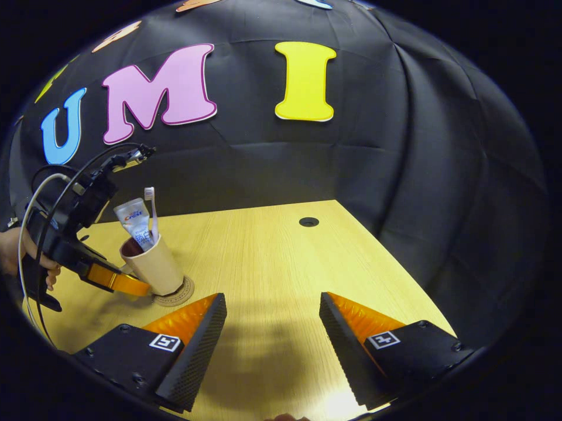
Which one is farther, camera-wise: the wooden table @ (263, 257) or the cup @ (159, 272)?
wooden table
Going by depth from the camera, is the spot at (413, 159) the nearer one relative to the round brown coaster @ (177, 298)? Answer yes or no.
No.
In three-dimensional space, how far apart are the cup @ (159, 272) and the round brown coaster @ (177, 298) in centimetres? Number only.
6.9
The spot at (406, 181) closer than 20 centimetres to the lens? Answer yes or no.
No.
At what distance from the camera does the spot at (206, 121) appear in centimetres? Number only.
41.6
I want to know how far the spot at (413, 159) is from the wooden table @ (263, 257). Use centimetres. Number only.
55.9
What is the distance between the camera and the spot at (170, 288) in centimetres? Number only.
24.2
